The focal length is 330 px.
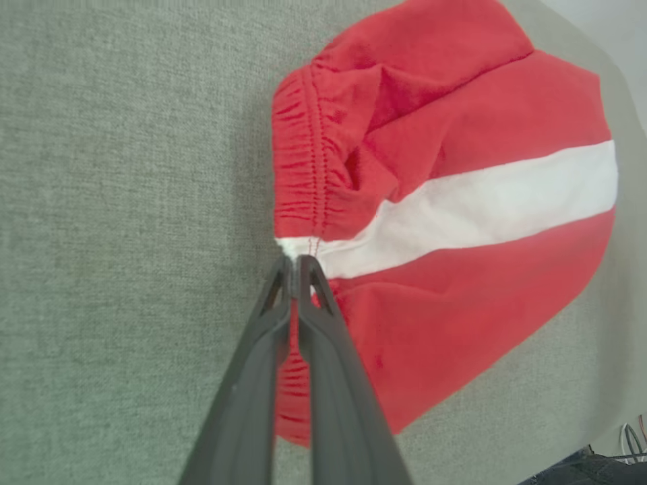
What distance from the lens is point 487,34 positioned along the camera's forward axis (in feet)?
0.55

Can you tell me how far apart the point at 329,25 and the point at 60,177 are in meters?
0.15

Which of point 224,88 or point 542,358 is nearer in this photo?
point 224,88

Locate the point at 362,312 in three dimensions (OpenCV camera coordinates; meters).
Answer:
(0.015, 0.028, 0.131)

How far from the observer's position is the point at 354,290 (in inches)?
5.25

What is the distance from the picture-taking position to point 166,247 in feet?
0.38

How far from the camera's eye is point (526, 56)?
181 millimetres

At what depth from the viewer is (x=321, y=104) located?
118 mm

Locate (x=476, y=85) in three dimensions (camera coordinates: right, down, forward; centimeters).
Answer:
(7.1, -7.3, 16.1)

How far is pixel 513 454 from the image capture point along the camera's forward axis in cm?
21.8

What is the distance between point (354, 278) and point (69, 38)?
140mm

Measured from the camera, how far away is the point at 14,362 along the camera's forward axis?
0.09 metres

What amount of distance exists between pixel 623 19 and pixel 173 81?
0.84 m

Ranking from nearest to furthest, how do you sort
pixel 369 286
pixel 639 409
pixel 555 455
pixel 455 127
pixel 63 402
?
pixel 63 402, pixel 369 286, pixel 455 127, pixel 555 455, pixel 639 409

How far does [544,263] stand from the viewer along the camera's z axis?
0.575 feet

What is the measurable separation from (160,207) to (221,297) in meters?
0.04

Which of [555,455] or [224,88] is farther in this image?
[555,455]
